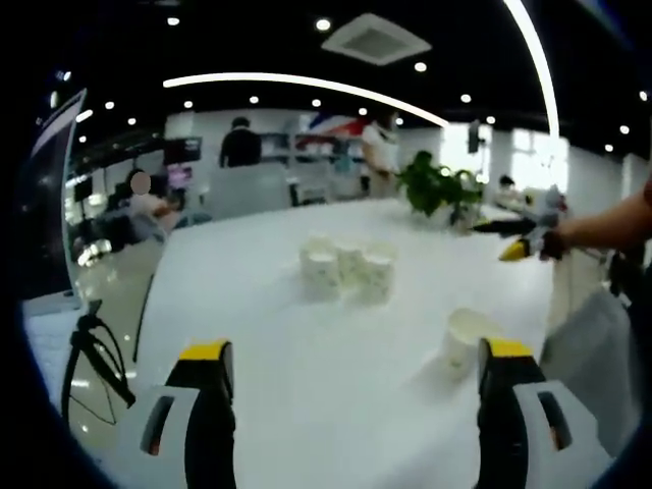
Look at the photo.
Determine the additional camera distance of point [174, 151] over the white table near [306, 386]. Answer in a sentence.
Measured from the camera, point [174, 151] sits behind the white table near [306, 386] by 159 cm.
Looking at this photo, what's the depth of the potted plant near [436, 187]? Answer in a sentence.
The camera sees the potted plant near [436, 187] at a depth of 78 cm.
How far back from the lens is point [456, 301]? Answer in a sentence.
In camera coordinates, point [456, 301] has a depth of 41 cm.
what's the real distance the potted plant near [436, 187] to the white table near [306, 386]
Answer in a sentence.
The direct distance between the potted plant near [436, 187] and the white table near [306, 386] works out to 79 cm.
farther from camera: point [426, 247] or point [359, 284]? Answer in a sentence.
As for point [426, 247] and point [359, 284], the farther away is point [426, 247].
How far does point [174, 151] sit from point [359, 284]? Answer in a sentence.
The direct distance between point [359, 284] and point [174, 151] works out to 287 cm.
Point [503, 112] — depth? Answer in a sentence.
The distance from the camera to point [503, 112] is 322 cm.
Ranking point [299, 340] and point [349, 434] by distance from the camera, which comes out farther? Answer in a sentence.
Measured from the camera, the farther of point [299, 340] and point [349, 434] is point [299, 340].
